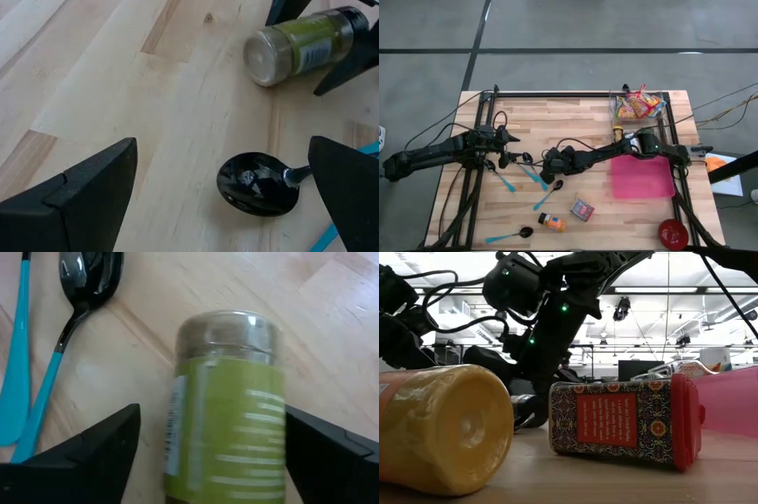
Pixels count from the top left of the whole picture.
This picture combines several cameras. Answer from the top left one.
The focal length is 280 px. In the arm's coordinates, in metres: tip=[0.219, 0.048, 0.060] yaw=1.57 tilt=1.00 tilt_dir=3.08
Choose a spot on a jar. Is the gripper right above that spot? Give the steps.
Jar: pixel (299, 58)
Spot straight below the gripper: (203, 206)
Error right in the image ≈ 0.069 m
Error up in the image ≈ 0.099 m
Image right, in the arm's axes = (cos(yaw), sin(yaw)) = (cos(1.57), sin(1.57)) = (0.001, 1.000)
Image up, in the arm's axes = (-sin(yaw), cos(yaw)) = (-1.000, 0.001)
Move = error right × image right + error up × image up = 0.069 × (0.001, 1.000) + 0.099 × (-1.000, 0.001) = (-0.099, 0.069) m
Target = tip + move = (0.219, 0.048) + (-0.099, 0.069) = (0.120, 0.117) m
Distance to move = √((-0.099)² + 0.069²) = 0.121 m
Lined up (within 0.02 m)? 0.121 ≥ 0.02, so no
